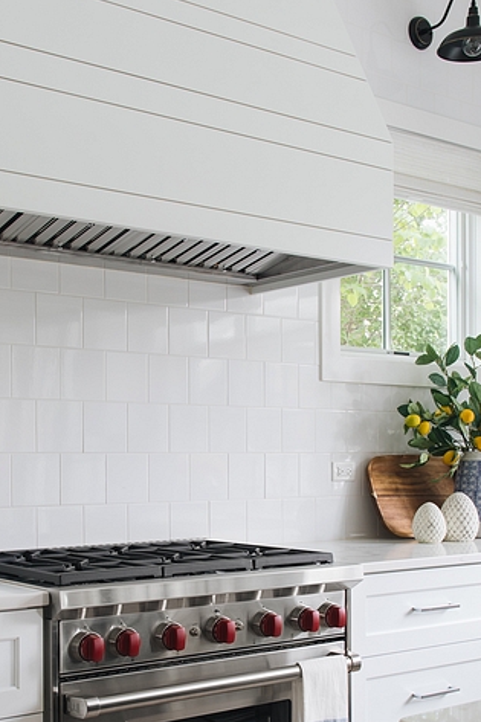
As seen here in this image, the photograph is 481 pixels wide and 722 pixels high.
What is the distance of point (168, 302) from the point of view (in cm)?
307

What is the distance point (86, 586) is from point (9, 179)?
0.87 meters

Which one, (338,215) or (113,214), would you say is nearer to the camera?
(113,214)

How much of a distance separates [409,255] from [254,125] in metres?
1.49

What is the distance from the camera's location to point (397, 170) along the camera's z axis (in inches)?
149

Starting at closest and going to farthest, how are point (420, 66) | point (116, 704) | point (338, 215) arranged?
point (116, 704) < point (338, 215) < point (420, 66)

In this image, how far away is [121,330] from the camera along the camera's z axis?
9.68 feet

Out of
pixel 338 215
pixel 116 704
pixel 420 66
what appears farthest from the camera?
pixel 420 66

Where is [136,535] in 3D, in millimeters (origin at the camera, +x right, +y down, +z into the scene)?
(-305, 512, 2917)

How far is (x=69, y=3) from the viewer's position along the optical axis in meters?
2.32

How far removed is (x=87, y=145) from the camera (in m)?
2.30

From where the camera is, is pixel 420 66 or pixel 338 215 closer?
pixel 338 215

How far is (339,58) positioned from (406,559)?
1403mm

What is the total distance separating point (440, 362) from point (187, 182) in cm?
152

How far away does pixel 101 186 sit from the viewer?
232 centimetres

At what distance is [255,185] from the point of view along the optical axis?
2.63 metres

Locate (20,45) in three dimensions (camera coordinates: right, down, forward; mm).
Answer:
(-467, -663, 2202)

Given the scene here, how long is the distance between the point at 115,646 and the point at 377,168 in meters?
1.56

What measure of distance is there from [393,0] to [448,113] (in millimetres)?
460

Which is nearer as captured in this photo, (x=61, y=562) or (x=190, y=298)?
(x=61, y=562)

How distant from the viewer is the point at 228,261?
3.02 meters

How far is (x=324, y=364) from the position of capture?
3.48 meters

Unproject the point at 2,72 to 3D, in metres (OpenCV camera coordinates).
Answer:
(-0.50, -0.59, 2.16)
